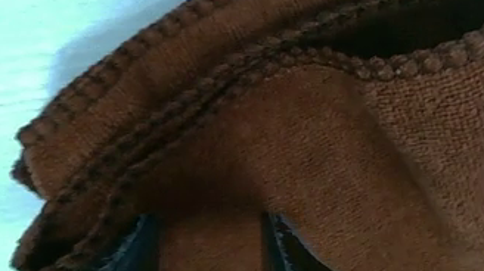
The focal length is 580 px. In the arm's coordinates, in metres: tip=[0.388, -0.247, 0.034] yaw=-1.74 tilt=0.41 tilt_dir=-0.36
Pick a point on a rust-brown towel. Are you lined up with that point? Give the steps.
Rust-brown towel: pixel (337, 89)
Where the gripper would land: (210, 218)
Error right in the picture ≈ 0.028 m
Error up in the picture ≈ 0.038 m
Picture right, in the arm's axes = (cos(yaw), sin(yaw)) = (cos(-1.74), sin(-1.74)) = (-0.168, -0.986)
Picture up, in the arm's axes = (-sin(yaw), cos(yaw)) = (0.986, -0.168)
Move = error right × picture right + error up × picture up = 0.028 × (-0.168, -0.986) + 0.038 × (0.986, -0.168) = (0.033, -0.034) m
Target = tip + move = (0.388, -0.247) + (0.033, -0.034) = (0.421, -0.281) m
Distance to move = √(0.033² + (-0.034)²) = 0.047 m
Lined up (within 0.02 m)? 0.047 ≥ 0.02, so no
